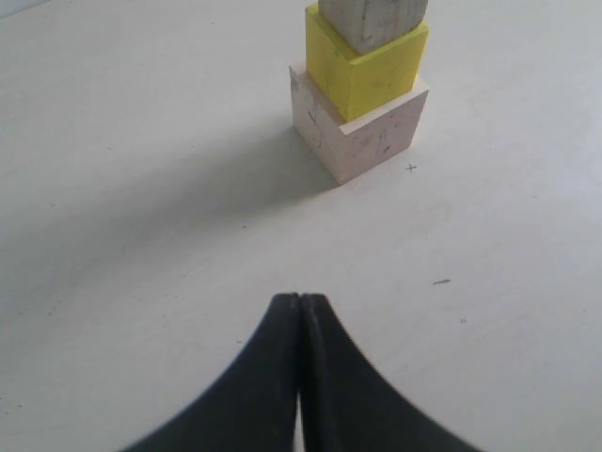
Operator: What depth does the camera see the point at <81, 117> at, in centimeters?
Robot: 45.4
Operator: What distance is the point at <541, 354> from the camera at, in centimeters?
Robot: 33.9
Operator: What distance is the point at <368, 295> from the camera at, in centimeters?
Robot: 36.3
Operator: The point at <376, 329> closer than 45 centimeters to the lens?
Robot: Yep.
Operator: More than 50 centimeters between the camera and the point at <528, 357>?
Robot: Nope.
